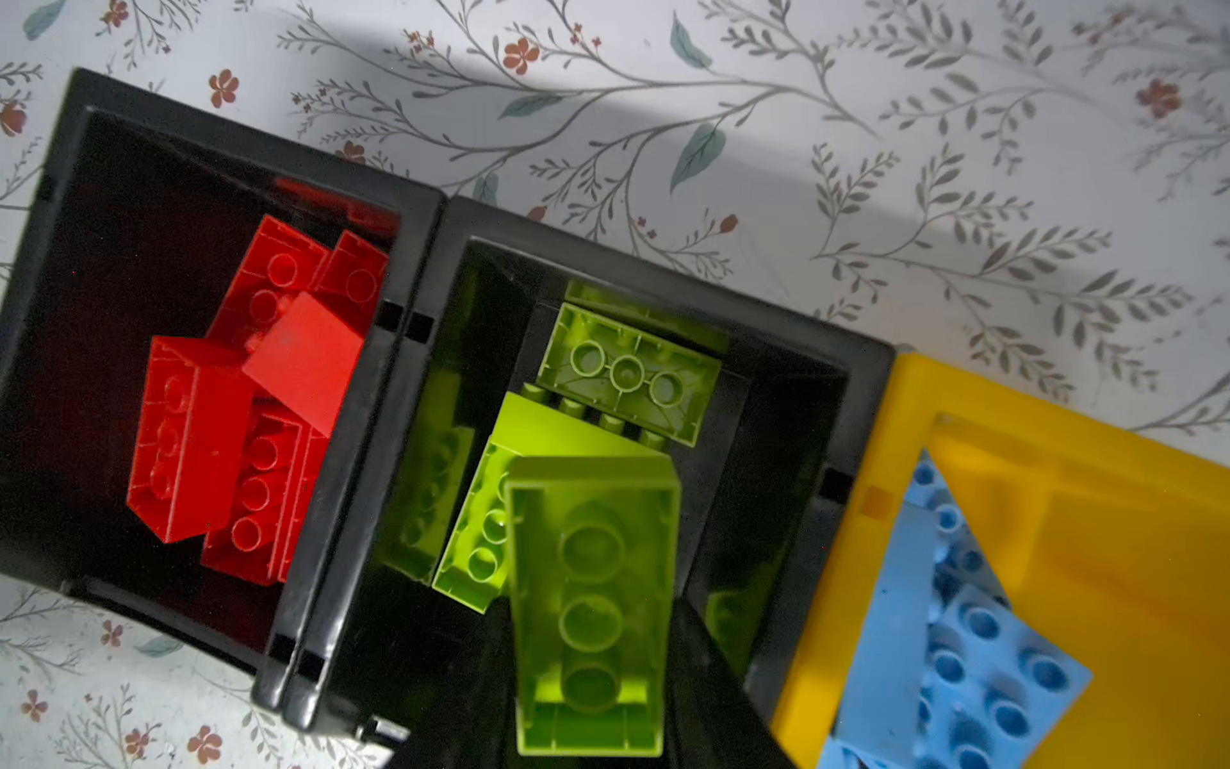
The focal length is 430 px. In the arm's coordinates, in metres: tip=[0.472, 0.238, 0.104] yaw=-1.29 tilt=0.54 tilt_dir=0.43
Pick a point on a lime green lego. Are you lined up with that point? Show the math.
Lime green lego: pixel (592, 532)
Spot straight below the gripper: (599, 623)
Error right in the picture ≈ 0.000 m
Error up in the picture ≈ 0.023 m
Picture right, in the arm's axes = (cos(yaw), sin(yaw)) = (cos(-1.29), sin(-1.29)) = (0.277, -0.961)
Picture up, in the arm's axes = (-sin(yaw), cos(yaw)) = (0.961, 0.277)
Move = error right × picture right + error up × picture up = 0.000 × (0.277, -0.961) + 0.023 × (0.961, 0.277) = (0.022, 0.006) m
Target = tip + move = (0.472, 0.238) + (0.022, 0.006) = (0.494, 0.244) m
Distance to move = √(0.022² + 0.006²) = 0.023 m
Lined up (within 0.02 m)? 0.023 ≥ 0.02, so no
